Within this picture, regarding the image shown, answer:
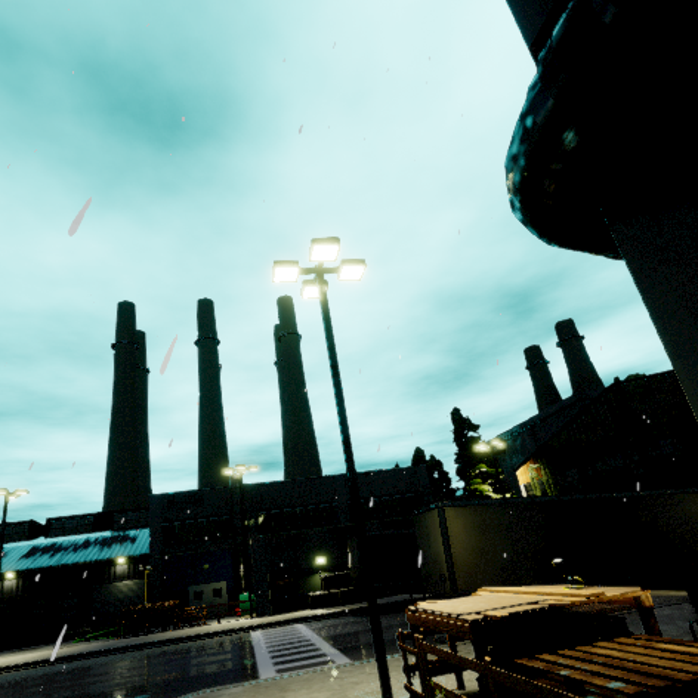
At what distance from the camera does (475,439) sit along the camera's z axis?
134 feet

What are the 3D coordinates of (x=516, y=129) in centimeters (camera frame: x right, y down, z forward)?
(175, -230, 528)

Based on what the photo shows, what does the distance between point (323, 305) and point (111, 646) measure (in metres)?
24.8

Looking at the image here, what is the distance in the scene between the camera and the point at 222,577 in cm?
3709

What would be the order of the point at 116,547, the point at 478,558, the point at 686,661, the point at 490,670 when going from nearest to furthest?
1. the point at 686,661
2. the point at 490,670
3. the point at 478,558
4. the point at 116,547

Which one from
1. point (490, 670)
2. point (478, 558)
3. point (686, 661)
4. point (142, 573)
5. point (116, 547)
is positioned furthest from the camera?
point (142, 573)

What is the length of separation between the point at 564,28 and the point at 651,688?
6016 millimetres

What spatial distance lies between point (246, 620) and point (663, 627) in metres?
24.6

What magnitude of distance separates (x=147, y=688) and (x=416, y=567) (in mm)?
15579

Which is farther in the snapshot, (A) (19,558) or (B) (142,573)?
(B) (142,573)

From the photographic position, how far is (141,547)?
38995mm

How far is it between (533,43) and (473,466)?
123 feet

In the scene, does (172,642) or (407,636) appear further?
(172,642)

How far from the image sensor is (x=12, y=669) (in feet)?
73.0

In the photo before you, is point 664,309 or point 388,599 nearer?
point 664,309

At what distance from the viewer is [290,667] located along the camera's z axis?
14495 millimetres

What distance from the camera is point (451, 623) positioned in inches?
285

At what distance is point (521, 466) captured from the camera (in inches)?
1455

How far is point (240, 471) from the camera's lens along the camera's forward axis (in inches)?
1317

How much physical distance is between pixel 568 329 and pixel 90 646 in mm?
61326

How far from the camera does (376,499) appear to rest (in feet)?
140

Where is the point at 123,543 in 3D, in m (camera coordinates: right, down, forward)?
(-20.31, 17.57, 40.27)

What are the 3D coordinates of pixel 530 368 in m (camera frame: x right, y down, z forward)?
(26.07, 3.24, 70.93)
